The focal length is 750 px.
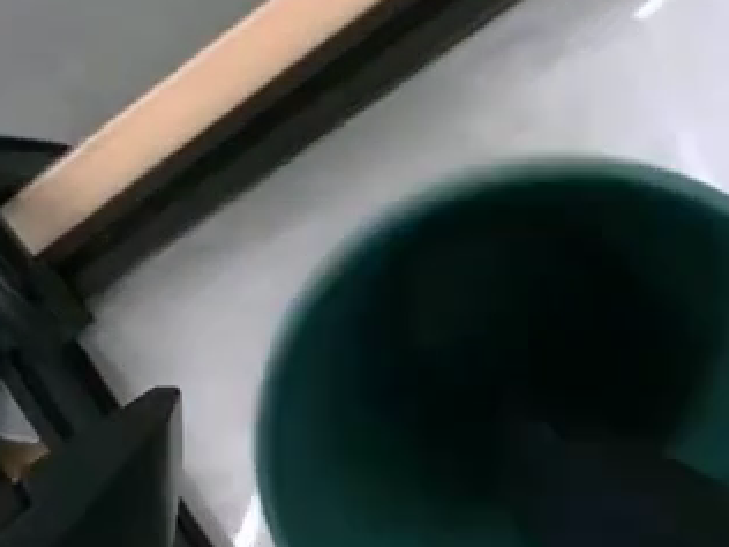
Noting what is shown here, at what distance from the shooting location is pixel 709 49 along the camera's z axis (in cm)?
19.9

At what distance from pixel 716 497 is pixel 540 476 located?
0.075 feet

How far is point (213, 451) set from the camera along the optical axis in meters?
0.21

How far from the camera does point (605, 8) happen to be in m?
0.20

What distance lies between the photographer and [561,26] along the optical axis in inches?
7.93

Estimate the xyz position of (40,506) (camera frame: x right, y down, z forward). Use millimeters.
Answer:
(-30, 22, 66)

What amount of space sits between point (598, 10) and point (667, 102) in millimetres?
29

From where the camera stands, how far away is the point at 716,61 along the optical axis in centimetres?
19.9

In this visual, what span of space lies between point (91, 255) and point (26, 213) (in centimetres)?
2.2

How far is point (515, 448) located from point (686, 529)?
0.03 meters

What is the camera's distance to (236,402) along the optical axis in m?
0.21

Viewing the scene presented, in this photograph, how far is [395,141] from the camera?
0.21 meters

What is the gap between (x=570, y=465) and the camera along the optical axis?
87 mm

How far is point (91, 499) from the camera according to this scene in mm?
68

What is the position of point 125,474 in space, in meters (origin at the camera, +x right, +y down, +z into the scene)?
(-0.025, 0.021, 0.076)

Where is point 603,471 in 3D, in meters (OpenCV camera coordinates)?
(0.025, 0.021, 0.082)
